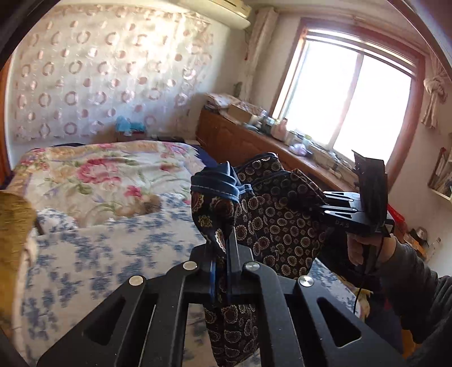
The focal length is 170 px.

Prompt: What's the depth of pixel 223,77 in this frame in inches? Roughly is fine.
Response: 78 inches

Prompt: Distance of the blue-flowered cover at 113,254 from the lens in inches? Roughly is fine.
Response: 9 inches

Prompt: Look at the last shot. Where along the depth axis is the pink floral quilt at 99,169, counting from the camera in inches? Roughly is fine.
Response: 33 inches

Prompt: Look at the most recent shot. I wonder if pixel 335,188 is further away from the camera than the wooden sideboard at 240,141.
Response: nope

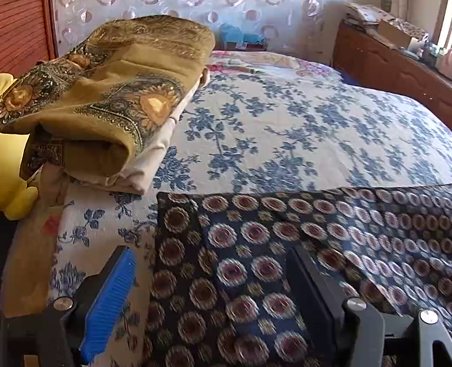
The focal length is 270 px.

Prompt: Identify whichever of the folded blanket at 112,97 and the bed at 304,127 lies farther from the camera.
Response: the bed

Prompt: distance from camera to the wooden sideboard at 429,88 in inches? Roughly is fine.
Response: 49 inches

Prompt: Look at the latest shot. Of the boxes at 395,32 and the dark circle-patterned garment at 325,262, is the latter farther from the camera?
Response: nope

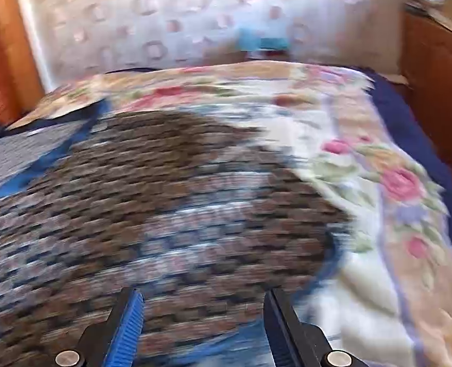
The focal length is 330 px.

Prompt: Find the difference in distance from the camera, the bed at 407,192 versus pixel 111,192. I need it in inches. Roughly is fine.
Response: 14 inches

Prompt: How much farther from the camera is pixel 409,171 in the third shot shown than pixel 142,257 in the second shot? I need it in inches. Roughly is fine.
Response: 21 inches

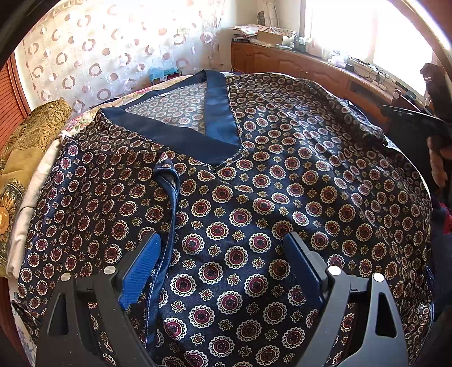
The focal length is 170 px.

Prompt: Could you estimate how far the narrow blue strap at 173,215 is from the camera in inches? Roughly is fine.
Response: 5 inches

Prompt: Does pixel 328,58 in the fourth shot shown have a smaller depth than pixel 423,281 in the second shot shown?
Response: nope

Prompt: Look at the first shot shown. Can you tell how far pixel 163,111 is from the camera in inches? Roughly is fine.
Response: 71 inches

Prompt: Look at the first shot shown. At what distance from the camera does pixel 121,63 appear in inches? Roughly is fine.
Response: 47 inches

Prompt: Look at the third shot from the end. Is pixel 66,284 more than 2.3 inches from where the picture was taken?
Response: yep

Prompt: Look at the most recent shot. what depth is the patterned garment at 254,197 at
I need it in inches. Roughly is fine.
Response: 5 inches

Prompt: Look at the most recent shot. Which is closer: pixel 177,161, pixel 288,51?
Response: pixel 177,161

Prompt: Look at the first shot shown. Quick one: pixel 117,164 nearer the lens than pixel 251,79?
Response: yep

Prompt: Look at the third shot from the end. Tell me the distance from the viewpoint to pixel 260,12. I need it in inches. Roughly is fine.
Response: 71 inches

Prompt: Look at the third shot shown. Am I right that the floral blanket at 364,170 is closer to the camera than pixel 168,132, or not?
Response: nope

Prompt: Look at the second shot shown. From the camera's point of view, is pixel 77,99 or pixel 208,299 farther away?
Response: pixel 77,99

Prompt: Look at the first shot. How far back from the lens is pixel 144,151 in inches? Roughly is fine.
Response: 45 inches

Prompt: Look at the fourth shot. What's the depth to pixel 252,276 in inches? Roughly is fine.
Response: 4 inches

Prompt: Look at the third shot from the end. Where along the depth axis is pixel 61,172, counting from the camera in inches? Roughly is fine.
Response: 8 inches

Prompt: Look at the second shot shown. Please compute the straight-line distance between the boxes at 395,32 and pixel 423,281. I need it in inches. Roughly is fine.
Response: 82 inches

